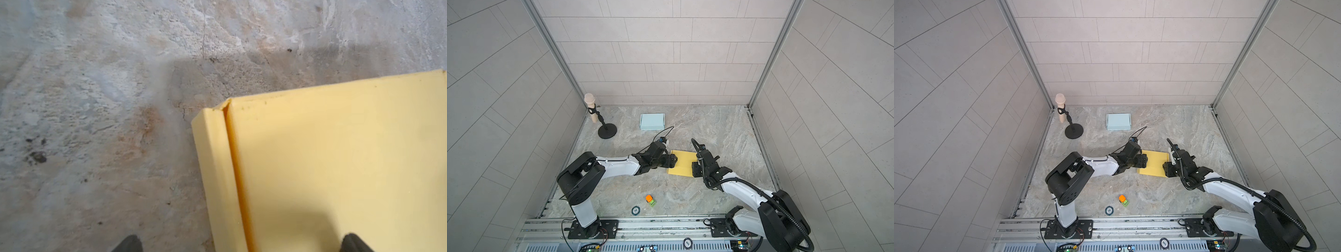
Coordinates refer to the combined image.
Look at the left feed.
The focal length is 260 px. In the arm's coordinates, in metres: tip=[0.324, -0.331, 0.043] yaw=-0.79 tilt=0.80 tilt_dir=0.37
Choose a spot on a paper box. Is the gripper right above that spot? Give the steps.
Paper box: pixel (344, 174)
Where the gripper would land: (238, 249)
Offset right in the image ≈ 0.042 m
Offset up in the image ≈ 0.024 m
Image right, in the arm's axes = (cos(yaw), sin(yaw)) = (cos(-0.79), sin(-0.79)) = (0.704, -0.710)
Image up, in the arm's axes = (-sin(yaw), cos(yaw)) = (0.710, 0.704)
Move = offset right × image right + offset up × image up = 0.042 × (0.704, -0.710) + 0.024 × (0.710, 0.704) = (0.047, -0.013) m
Target = tip + move = (0.324, -0.331) + (0.047, -0.013) = (0.371, -0.344) m
Distance to move = √(0.047² + (-0.013)²) = 0.049 m
Lined up (within 0.02 m)? 0.049 ≥ 0.02, so no
